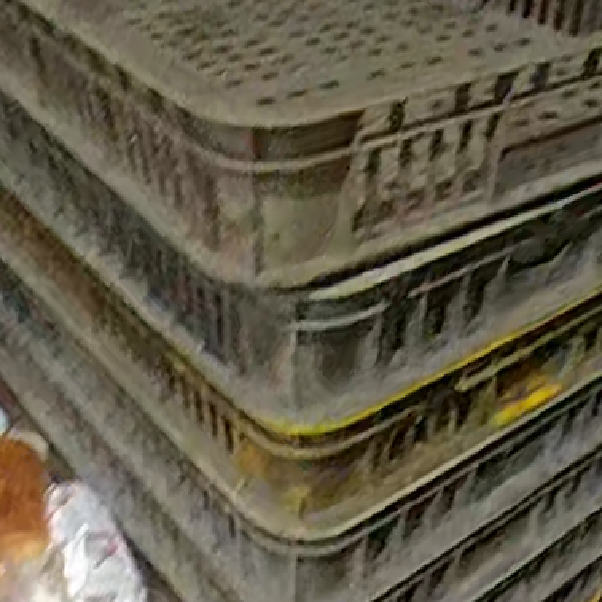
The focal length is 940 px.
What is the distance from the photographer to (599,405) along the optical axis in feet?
2.359

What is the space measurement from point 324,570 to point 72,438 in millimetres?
328

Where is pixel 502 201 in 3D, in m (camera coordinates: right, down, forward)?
(0.110, -0.054, 0.511)

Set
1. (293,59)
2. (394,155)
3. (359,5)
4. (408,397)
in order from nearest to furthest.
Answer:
(394,155)
(408,397)
(293,59)
(359,5)

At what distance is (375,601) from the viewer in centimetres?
63.5

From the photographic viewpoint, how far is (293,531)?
1.816ft

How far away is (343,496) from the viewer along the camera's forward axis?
0.555m

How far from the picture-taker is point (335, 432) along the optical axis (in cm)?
51.5

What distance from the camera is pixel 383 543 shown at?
0.621 m

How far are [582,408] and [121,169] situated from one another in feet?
1.309

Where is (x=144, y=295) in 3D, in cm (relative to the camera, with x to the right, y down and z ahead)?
(-9.6, -0.3, 57.8)

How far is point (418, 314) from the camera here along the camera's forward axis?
0.508 meters

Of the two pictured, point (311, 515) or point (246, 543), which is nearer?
point (311, 515)

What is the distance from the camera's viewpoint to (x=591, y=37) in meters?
0.698

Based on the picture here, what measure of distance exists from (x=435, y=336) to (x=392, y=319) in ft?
0.155

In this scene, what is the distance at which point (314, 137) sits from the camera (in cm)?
40.9

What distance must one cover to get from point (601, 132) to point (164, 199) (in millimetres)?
255

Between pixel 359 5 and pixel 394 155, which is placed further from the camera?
pixel 359 5

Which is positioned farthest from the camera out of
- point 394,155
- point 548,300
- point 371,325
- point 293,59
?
point 293,59

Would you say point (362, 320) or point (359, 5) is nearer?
point (362, 320)

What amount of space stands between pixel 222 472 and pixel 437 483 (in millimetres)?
143

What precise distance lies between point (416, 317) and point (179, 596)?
0.339 metres

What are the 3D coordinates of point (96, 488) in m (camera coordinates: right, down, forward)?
(-0.172, 0.158, 0.798)
